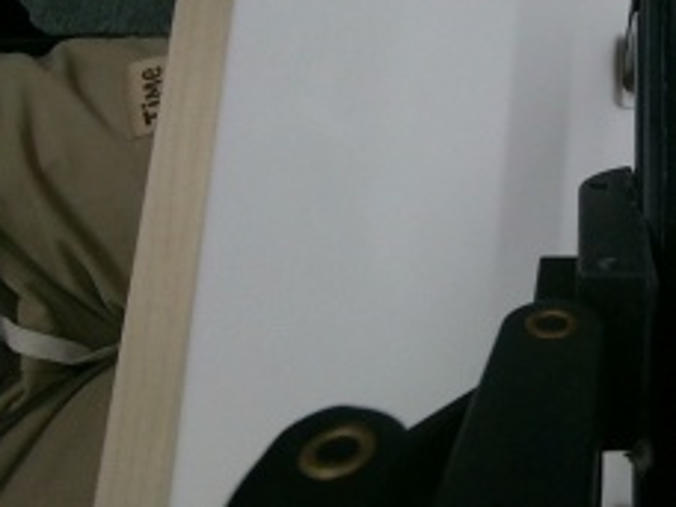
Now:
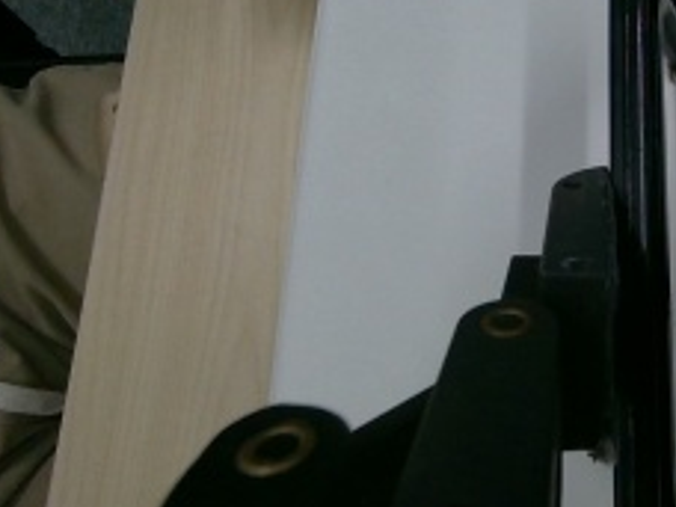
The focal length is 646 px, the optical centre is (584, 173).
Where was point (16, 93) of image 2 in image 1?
[41, 60]
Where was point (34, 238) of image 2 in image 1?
[61, 196]
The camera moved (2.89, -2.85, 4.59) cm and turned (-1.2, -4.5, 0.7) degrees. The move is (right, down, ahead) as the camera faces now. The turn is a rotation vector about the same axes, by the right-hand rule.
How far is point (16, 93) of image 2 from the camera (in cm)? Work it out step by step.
Same point in image 1: (41, 60)
Lens distortion: too large to triangulate
Depth by eye: about 38.1 cm
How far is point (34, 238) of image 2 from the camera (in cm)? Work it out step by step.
Same point in image 1: (61, 196)
Lens distortion: too large to triangulate
Depth by eye: about 36.5 cm
